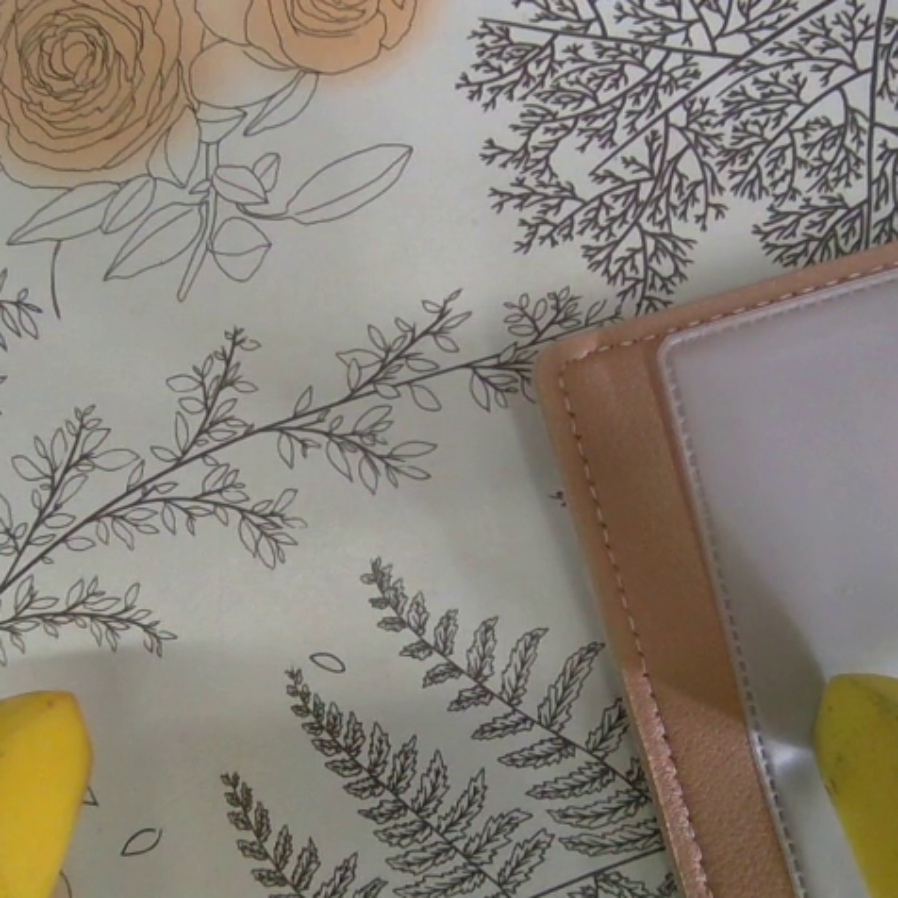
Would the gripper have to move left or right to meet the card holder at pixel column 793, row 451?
right

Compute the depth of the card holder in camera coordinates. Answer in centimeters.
9.7 centimeters

